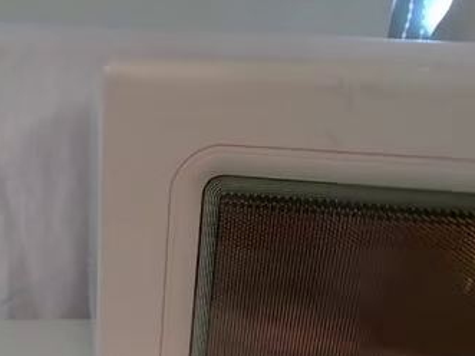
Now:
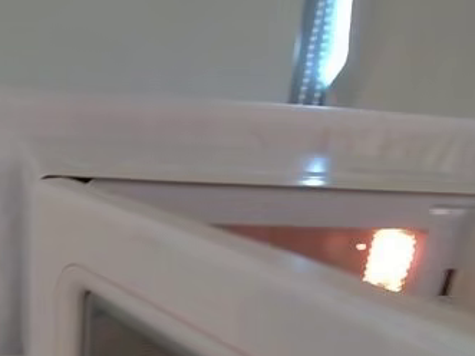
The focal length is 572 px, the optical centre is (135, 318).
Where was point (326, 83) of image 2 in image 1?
[430, 27]
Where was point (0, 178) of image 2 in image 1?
[68, 125]
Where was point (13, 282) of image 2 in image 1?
[80, 240]
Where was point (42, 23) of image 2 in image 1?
out of view
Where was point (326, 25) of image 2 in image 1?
out of view
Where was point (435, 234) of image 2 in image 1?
out of view
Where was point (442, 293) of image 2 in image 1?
out of view
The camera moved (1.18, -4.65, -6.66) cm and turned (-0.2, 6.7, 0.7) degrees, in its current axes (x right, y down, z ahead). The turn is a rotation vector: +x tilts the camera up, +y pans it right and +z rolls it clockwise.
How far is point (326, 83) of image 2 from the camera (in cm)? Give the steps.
Same point in image 1: (430, 27)
Lens distortion: too large to triangulate
Depth: about 95.7 cm
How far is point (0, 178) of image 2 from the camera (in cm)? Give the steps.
Same point in image 1: (68, 125)
Lens distortion: small
Without the rotation = (68, 125) rotated by (0.2, -6.7, -0.7) degrees = (-4, 120)
Parallax in y = 120 - 178 = -58 px
Pixels from centre = 120 - 318 = -198 px
Depth = (focal length * move down - pixels from centre * move ahead) / parallax = (572 * (-4.65) - (-198) * (-6.66)) / (-58) = (-2659.8 - 1318.68) / (-58) = -3978.48 / (-58) = 68.6 cm
